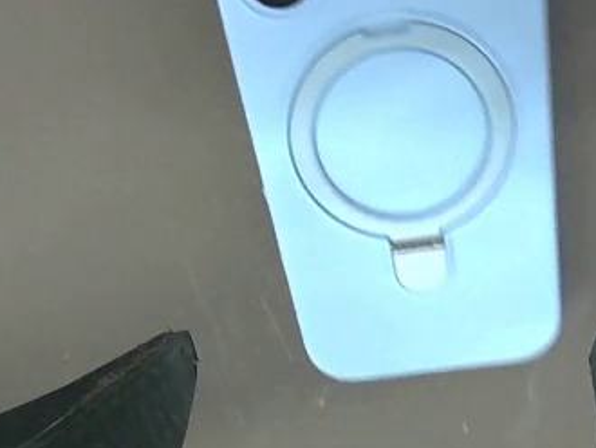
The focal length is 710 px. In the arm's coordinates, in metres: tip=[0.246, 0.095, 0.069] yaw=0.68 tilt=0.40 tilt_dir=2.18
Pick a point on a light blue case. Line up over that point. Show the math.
Light blue case: pixel (398, 98)
Where the gripper would land: (386, 249)
Offset right in the image ≈ 0.003 m
Offset up in the image ≈ 0.041 m
Image right, in the arm's axes = (cos(yaw), sin(yaw)) = (cos(0.68), sin(0.68)) = (0.778, 0.629)
Image up, in the arm's axes = (-sin(yaw), cos(yaw)) = (-0.629, 0.778)
Move = offset right × image right + offset up × image up = 0.003 × (0.778, 0.629) + 0.041 × (-0.629, 0.778) = (-0.023, 0.034) m
Target = tip + move = (0.246, 0.095) + (-0.023, 0.034) = (0.223, 0.129) m
Length of the move = √((-0.023)² + 0.034²) = 0.041 m
Lined up before the move (within 0.02 m)? 0.041 ≥ 0.02, so no
